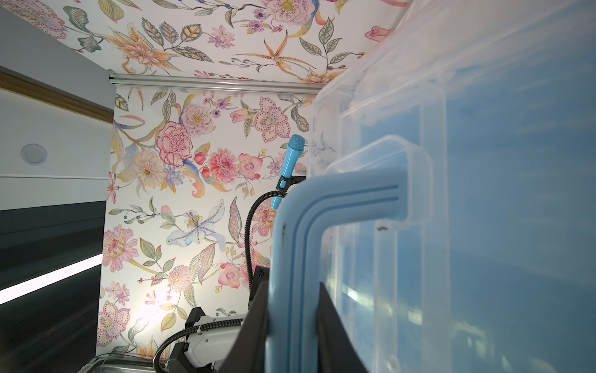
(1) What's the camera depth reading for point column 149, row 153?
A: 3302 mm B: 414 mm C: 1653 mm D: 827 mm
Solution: D
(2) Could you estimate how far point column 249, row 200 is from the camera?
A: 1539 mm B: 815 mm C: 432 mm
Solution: B
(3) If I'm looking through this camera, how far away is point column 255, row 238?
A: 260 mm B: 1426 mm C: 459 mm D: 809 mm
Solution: D
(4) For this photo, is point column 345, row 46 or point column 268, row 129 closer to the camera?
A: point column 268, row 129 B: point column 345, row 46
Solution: B
